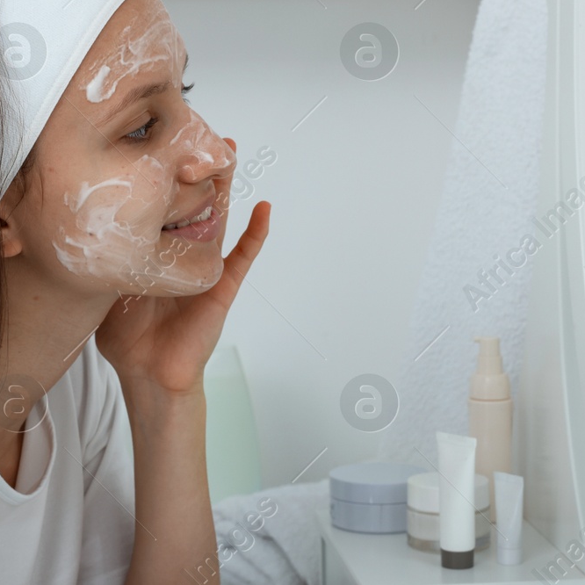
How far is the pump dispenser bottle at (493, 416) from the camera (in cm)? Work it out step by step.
Endpoints: (491, 337), (490, 477)
Actual size ~ 12.2 cm
Size in pixels = sqrt((491 - 490)**2 + (477 - 337)**2) = 140 px
Focal length ~ 1140 px
Depth = focal length * actual size / size in pixels = 1140 * 12.2 / 140 = 99.3 cm
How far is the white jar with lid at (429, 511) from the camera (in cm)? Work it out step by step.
Endpoints: (406, 512), (489, 512)
Actual size ~ 6.8 cm
Size in pixels = 489 - 406 = 83 px
Depth = focal length * actual size / size in pixels = 1140 * 6.8 / 83 = 93.4 cm
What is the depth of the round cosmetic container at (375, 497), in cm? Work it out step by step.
Endpoints: (331, 471), (422, 470)
Actual size ~ 7.9 cm
Size in pixels = sqrt((422 - 331)**2 + (471 - 470)**2) = 91 px
Depth = focal length * actual size / size in pixels = 1140 * 7.9 / 91 = 99.0 cm
